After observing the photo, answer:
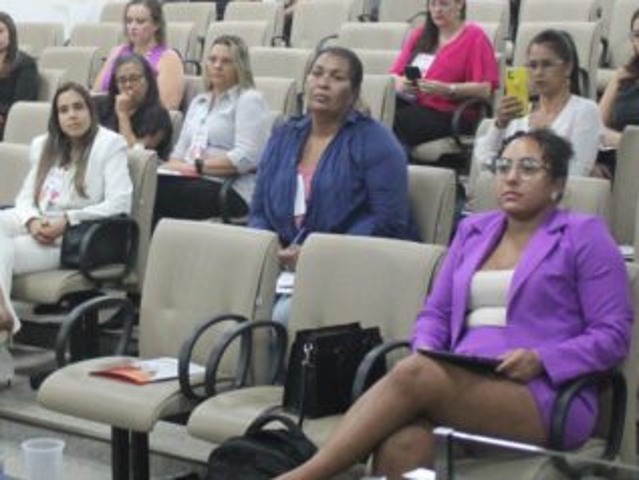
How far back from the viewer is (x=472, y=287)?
461 cm

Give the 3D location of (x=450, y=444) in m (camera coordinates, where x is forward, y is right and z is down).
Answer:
(2.65, 0.20, 0.31)

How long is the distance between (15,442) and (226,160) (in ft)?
5.51

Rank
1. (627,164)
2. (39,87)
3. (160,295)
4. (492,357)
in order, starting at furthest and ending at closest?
(39,87) > (627,164) > (160,295) > (492,357)

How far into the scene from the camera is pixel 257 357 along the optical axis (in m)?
4.94

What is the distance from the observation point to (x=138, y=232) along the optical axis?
20.5ft

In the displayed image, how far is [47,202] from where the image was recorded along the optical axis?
6297 mm

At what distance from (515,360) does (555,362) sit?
0.37ft

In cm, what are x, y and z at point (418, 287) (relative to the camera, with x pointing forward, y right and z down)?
(472, 27, 13)

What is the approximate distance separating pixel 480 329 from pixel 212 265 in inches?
38.2

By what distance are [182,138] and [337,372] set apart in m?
2.83

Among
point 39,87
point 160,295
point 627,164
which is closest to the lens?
point 160,295

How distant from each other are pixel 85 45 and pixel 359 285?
6.24m

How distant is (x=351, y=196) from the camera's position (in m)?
5.60

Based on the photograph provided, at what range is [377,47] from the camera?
9321mm

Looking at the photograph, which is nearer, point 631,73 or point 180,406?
point 180,406

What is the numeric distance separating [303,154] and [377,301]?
1.26 m

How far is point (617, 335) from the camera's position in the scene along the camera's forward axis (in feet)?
14.3

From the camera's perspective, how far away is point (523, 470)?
2621 mm

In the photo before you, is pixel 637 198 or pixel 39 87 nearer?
pixel 637 198

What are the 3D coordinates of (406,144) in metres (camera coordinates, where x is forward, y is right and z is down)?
(8.01, 0.41, -0.45)

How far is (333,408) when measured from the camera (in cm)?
447

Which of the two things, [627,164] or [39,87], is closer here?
[627,164]
